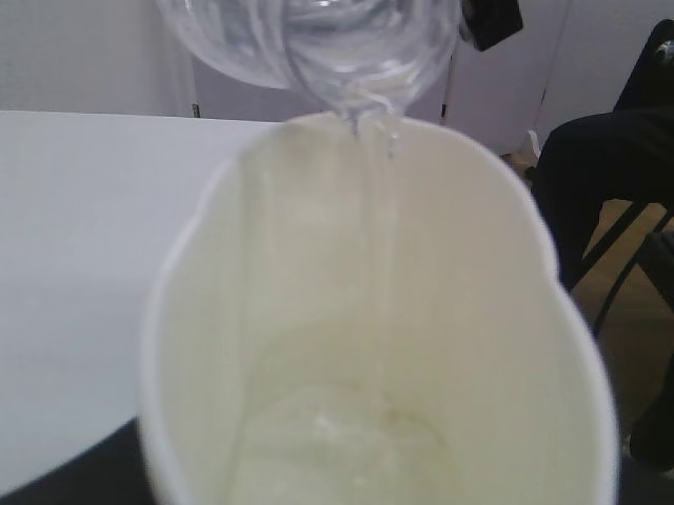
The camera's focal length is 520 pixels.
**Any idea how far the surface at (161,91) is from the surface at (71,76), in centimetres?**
approx. 37.9 cm

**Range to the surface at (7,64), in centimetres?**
approx. 78.5 cm

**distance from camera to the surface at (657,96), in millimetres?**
approx. 1035 mm

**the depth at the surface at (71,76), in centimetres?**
approx. 93.5 cm

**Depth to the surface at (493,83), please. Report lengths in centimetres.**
approx. 175.4 cm

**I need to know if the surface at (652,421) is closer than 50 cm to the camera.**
no

